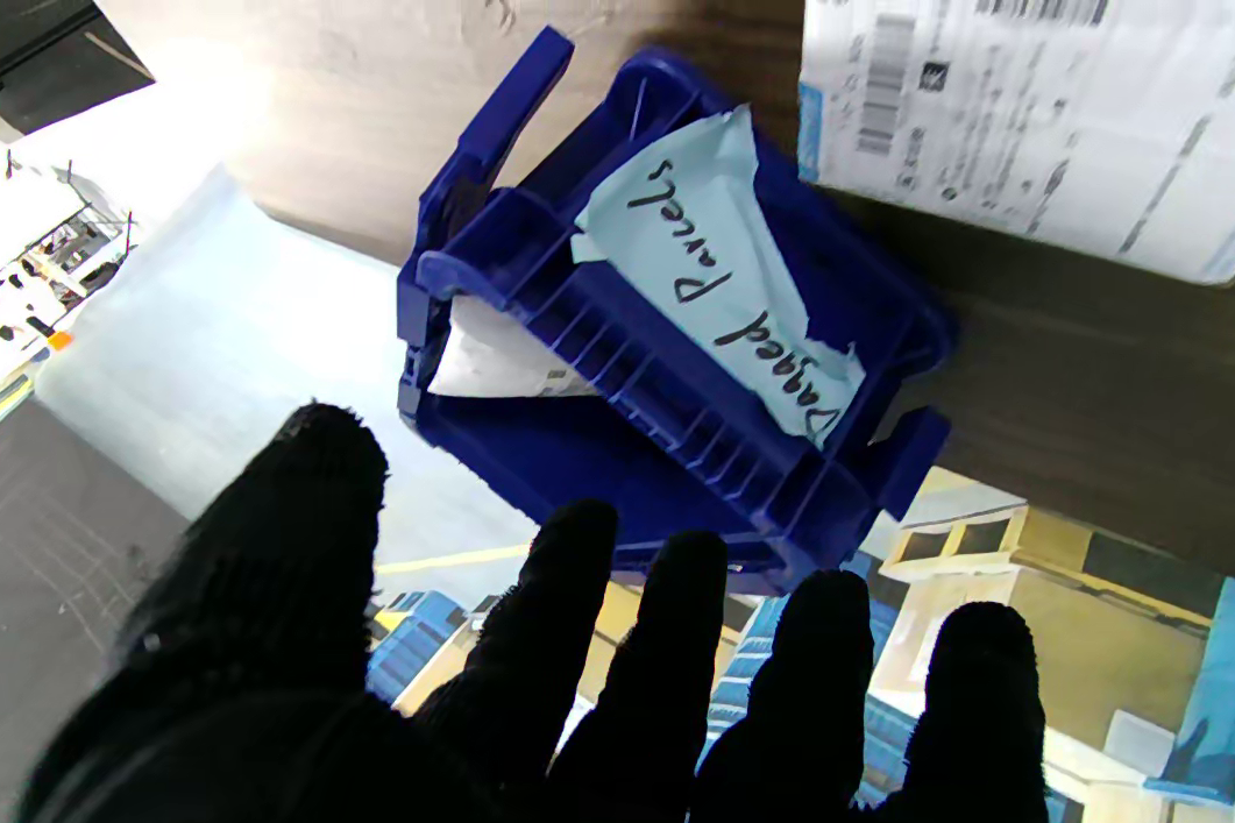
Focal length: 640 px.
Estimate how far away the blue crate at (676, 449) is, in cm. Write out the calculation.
True size ≈ 20.9 cm
Opposite edges: (444, 168), (904, 511)
Size in pixels = √((904 − 444)² + (511 − 168)²) = 574 px
Depth = focal length × true size / size in pixels = 640 × 20.9 / 574 = 23.3 cm
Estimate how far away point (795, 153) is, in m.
0.263
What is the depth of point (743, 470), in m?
0.223
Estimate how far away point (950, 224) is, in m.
0.252
